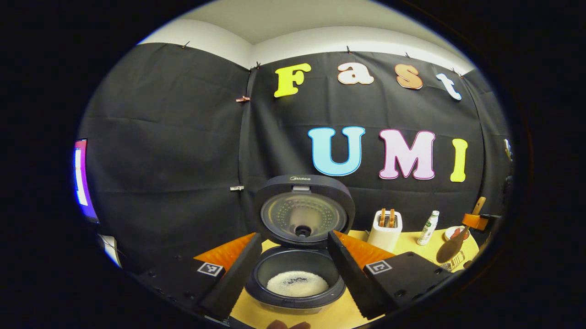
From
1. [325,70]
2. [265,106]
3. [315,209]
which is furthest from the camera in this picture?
[265,106]

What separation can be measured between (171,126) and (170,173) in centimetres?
27.6

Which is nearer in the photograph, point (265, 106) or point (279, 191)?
point (279, 191)

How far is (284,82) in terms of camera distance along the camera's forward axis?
883 mm

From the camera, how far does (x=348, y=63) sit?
0.683 metres

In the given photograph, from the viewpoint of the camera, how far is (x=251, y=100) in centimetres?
100.1

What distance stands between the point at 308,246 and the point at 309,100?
2.805 ft

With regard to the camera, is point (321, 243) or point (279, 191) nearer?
point (279, 191)

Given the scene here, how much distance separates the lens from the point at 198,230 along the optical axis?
25.37 inches

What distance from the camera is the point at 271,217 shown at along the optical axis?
1.132 feet

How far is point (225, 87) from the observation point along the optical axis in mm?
822

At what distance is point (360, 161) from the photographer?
0.726 m

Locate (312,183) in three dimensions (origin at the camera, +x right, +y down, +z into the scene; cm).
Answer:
(3.7, 3.6, 26.7)

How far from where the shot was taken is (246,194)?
1.005 metres

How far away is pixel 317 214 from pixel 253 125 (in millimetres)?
882

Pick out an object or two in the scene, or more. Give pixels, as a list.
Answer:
- lit monitor (81, 178)
- rice cooker (295, 292)
- clear holder (453, 261)

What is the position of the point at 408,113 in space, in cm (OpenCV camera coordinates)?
(66.0, -34.3, 58.7)

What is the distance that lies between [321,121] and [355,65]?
1.757ft
